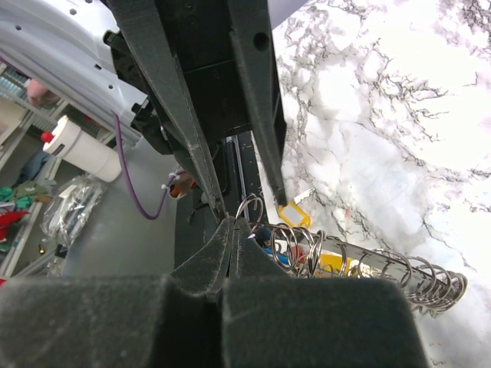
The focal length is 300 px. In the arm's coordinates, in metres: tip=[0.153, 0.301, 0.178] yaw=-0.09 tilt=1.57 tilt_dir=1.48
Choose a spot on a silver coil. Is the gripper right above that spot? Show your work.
Silver coil: pixel (432, 289)
Spot straight below the gripper: (357, 311)
Offset right in the picture ≈ 0.062 m
Offset up in the picture ≈ -0.004 m
Picture right, in the arm's axes = (cos(yaw), sin(yaw)) = (cos(-0.09), sin(-0.09)) = (0.996, -0.090)
Picture up, in the arm's axes = (-sin(yaw), cos(yaw)) = (0.090, 0.996)
Move = offset right * picture right + offset up * picture up = 0.062 * (0.996, -0.090) + (-0.004) * (0.090, 0.996) = (0.061, -0.010) m
New position = tip + move = (0.153, 0.301) + (0.061, -0.010) = (0.214, 0.291) m
Distance to move = sqrt(0.061^2 + (-0.010)^2) = 0.062 m
Lined up (within 0.02 m)? 0.062 >= 0.02, so no
